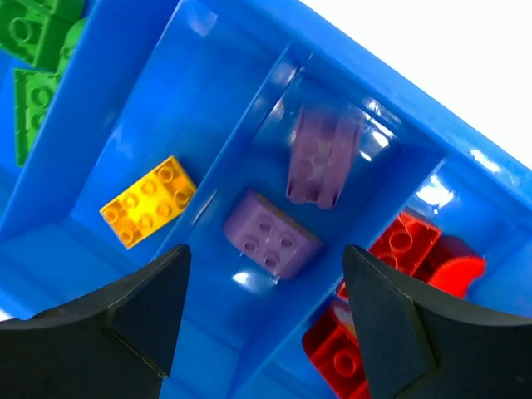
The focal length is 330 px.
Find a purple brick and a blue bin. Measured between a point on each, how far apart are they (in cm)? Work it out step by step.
Purple brick: at (261, 232), depth ~ 19.8 cm
Blue bin: at (204, 82), depth ~ 20.4 cm
Difference in the image plane ~ 10.0 cm
Depth difference = 20.4 - 19.8 = 0.6 cm
Straight-line distance = sqrt(difference in the image plane**2 + depth difference**2) = sqrt(10.0**2 + 0.6**2) = 10.0 cm
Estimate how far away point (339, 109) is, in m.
0.193
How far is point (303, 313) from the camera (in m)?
0.170
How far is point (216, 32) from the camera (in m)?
0.195
